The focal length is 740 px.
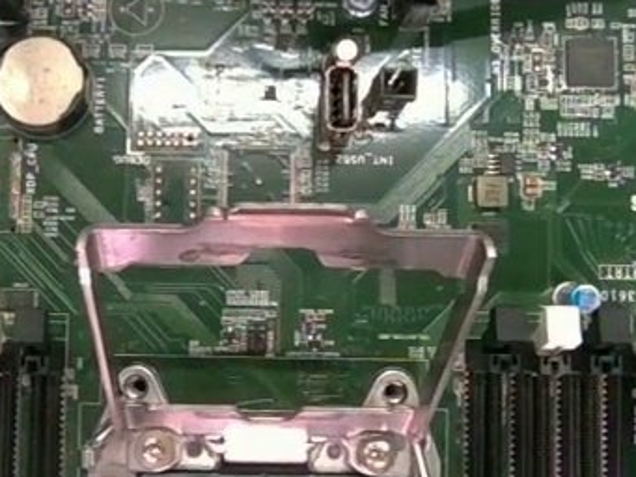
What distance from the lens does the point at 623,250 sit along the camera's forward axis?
173 millimetres

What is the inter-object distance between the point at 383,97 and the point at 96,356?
8.3 cm

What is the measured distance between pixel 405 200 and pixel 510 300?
0.032 m

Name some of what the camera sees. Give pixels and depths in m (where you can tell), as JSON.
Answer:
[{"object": "plate", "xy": [286, 231]}, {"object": "board", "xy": [521, 204], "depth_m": 0.172}]

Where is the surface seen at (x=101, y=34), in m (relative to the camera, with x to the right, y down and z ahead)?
(-0.049, -0.046, 0.165)

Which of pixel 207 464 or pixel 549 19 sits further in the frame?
pixel 549 19

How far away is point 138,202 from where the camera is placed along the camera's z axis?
0.529 ft

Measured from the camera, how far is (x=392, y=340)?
0.164 m

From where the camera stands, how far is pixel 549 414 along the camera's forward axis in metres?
0.162

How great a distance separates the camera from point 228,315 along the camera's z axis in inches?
6.32

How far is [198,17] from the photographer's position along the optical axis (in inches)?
6.62

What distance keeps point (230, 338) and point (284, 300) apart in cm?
1.4

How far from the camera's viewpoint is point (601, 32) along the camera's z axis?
0.179 metres

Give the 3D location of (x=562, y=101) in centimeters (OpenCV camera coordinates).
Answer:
(5.4, -3.0, 17.6)

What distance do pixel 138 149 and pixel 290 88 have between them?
1.43 inches

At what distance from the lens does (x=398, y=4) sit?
0.561 feet

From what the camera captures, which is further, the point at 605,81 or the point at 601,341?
the point at 605,81
